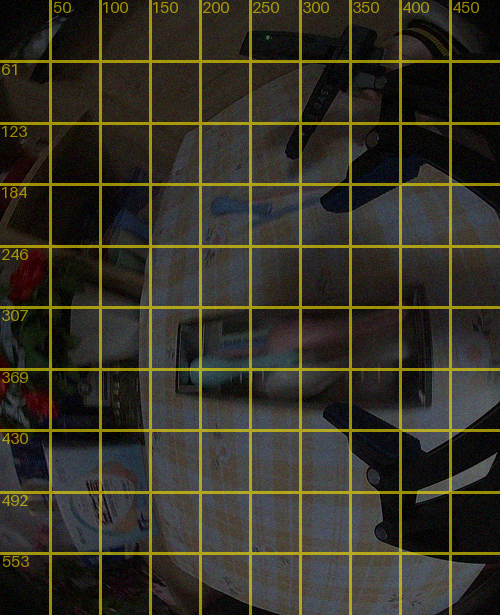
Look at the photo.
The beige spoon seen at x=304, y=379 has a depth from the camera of 21.9 centimeters.
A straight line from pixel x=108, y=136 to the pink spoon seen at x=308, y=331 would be 73.1 centimeters long.
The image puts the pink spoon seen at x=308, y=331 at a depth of 21.9 centimeters.
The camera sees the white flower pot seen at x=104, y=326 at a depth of 37.1 centimeters.
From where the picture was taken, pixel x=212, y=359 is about 29.4 centimeters away.
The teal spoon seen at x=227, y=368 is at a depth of 27.7 centimeters.
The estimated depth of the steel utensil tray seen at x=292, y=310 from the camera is 22.0 centimeters.
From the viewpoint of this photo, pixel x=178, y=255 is 42.7 centimeters away.
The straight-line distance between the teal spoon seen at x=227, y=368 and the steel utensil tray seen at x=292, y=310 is 11.4 centimeters.
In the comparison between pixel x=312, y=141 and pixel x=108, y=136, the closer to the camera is pixel x=312, y=141.
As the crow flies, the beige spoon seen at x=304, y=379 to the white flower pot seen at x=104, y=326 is 36.1 centimeters.
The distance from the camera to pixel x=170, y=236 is 46.2 centimeters.
